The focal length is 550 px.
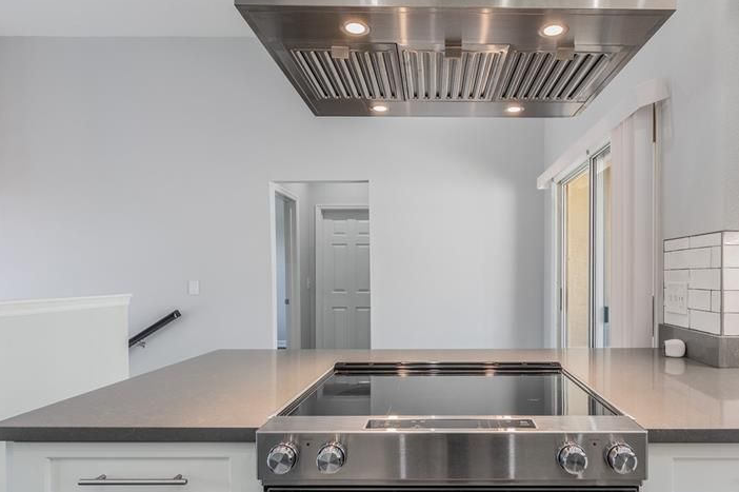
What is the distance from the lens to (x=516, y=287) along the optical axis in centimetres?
421

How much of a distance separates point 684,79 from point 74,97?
14.2ft

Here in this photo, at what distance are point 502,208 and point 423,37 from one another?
3.10m

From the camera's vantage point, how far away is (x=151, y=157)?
4.51m

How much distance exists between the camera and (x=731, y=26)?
1.63 meters

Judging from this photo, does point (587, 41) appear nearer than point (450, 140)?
Yes

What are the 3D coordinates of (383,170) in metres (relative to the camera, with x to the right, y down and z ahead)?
(0.13, -0.58, 4.35)

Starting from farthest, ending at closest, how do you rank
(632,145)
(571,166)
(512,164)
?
(512,164), (571,166), (632,145)

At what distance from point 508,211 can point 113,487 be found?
11.9 feet

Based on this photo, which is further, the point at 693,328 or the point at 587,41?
the point at 693,328

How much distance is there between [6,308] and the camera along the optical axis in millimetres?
2748

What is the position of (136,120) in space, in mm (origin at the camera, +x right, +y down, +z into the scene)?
(-1750, -940, 4538)

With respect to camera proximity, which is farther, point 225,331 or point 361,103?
point 225,331

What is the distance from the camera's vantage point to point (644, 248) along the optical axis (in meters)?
2.07

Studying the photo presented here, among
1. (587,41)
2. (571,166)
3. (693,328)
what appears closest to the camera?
(587,41)

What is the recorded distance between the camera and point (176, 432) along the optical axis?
107cm

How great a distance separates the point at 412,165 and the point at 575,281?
155 centimetres

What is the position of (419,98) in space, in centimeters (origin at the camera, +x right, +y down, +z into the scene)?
(16, -45, 172)

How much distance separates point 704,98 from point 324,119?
3082mm

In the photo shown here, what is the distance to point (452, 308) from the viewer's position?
14.0 ft

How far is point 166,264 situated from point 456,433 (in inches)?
152

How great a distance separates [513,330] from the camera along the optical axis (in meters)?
4.19

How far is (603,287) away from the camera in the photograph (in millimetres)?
2833
